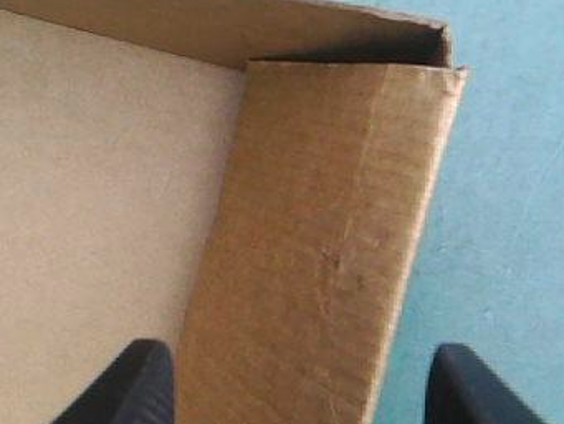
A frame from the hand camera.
Input: camera to the point at [73, 189] distance pls
Use metres. Number only.
Output: 0.287
Input: Based on this photo, what's the distance between the point at [23, 134] and the point at [116, 43] (metres)? Number only.
Output: 0.045
Input: How much distance separates the camera from the point at [452, 192] (metres)? Number only.
Output: 0.287
Input: For the log: distance between the point at [452, 192] and the point at [73, 189] (metres)? Number only.
Output: 0.133
Input: If I'm looking through this camera, how far away is the point at [23, 134] (metres)? Number only.
Output: 0.285
Input: From the viewpoint of this shot, is the point at [17, 95] under 0.1 m away? Yes or no?
Output: No
Input: please estimate depth for the point at [116, 43]
Use metres. Number only.
Output: 0.283
Input: What's the camera's distance to the point at [128, 178] (metres)? Number only.
Output: 0.287
